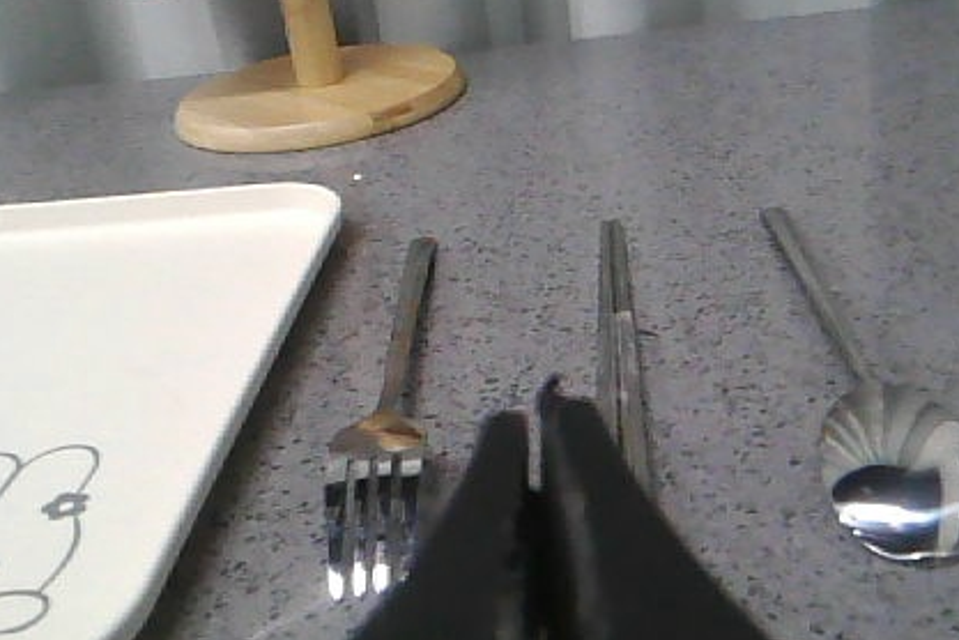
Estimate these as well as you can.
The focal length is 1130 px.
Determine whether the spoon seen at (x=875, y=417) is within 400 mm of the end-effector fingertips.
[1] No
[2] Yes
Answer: 2
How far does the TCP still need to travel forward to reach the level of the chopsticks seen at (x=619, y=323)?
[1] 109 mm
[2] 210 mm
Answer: 2
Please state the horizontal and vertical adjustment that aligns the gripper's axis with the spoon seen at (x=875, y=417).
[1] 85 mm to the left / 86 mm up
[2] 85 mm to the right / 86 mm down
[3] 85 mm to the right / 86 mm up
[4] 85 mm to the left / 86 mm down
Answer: 2
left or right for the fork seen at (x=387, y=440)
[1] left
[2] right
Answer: 1
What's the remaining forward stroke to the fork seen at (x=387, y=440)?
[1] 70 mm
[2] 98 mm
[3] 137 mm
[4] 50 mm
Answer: 3
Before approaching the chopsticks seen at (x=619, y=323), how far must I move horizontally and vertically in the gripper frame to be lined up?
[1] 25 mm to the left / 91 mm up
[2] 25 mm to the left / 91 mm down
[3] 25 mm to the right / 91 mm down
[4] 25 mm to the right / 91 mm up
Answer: 3
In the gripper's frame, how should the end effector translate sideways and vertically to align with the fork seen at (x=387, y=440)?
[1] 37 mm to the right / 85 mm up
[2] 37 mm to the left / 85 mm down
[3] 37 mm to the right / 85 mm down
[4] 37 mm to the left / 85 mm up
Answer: 2
